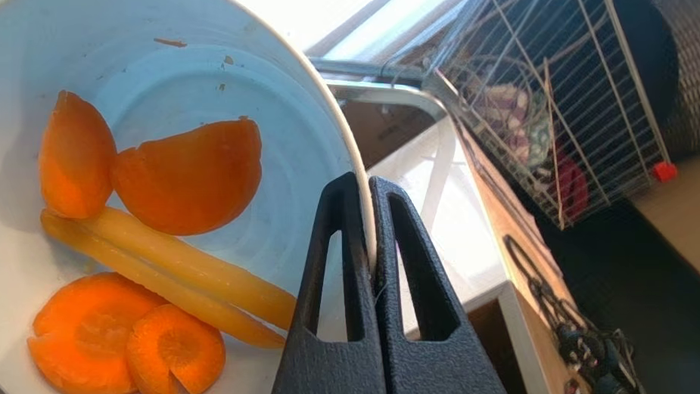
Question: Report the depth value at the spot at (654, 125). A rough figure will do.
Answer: From where the picture was taken, the spot at (654, 125) is about 99 cm away.

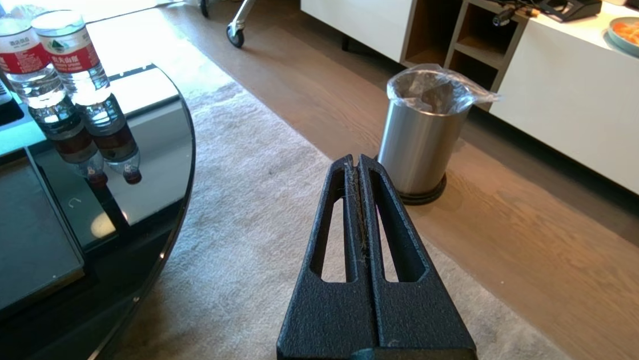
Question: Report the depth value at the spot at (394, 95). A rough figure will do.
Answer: From where the picture was taken, the spot at (394, 95) is about 88 cm away.

